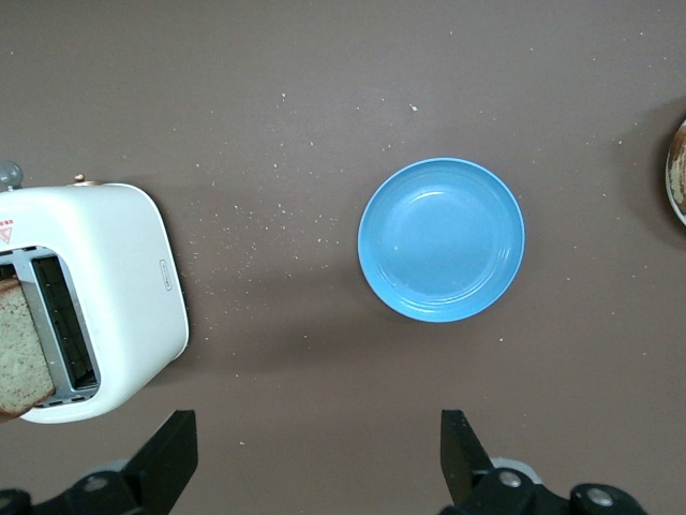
* **depth reading for the blue plate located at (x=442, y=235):** 51.0 cm.
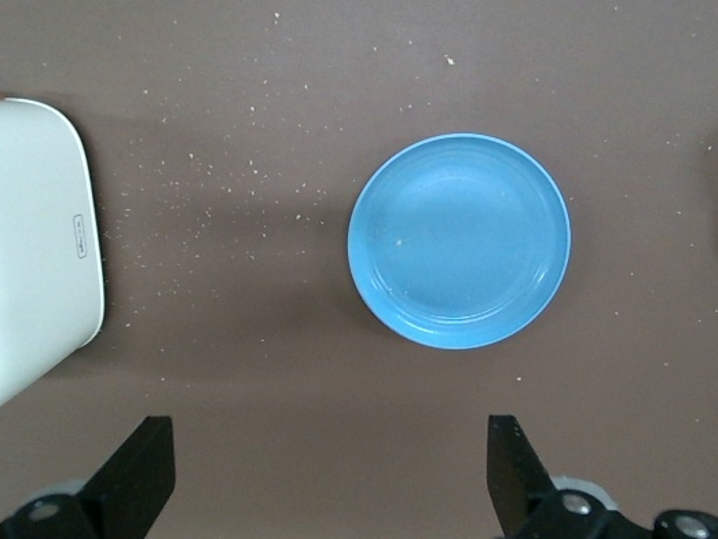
* **depth reading for the blue plate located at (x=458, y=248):** 49.4 cm.
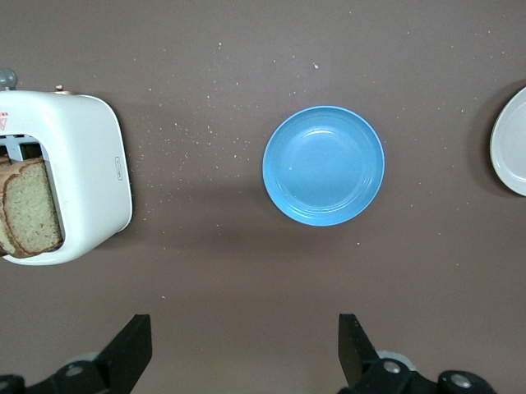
* **depth reading for the white toaster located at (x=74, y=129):** 39.9 cm.
